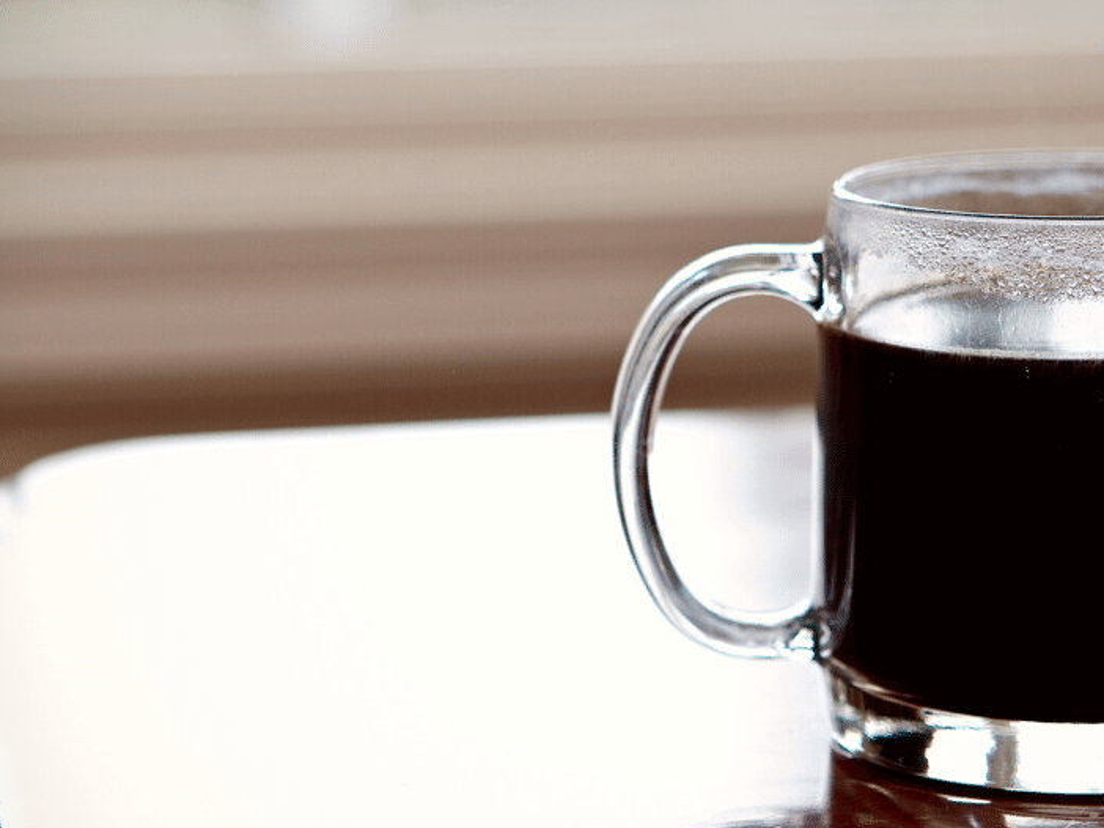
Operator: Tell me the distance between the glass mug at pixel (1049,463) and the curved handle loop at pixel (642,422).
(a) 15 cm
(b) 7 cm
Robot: b
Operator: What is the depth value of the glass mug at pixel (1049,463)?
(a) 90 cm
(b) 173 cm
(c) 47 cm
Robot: c
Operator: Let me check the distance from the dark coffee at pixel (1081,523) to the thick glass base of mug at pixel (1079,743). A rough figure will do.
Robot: 3 cm
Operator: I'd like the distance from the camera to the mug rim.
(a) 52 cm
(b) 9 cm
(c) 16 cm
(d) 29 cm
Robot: a
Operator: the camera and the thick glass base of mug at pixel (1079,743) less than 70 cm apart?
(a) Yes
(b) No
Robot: a
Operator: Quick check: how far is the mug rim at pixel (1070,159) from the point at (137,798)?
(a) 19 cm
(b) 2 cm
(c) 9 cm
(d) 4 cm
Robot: a
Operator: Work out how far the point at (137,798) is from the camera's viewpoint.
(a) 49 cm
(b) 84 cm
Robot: a
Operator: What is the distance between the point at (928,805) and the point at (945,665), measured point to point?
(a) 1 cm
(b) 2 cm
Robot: b
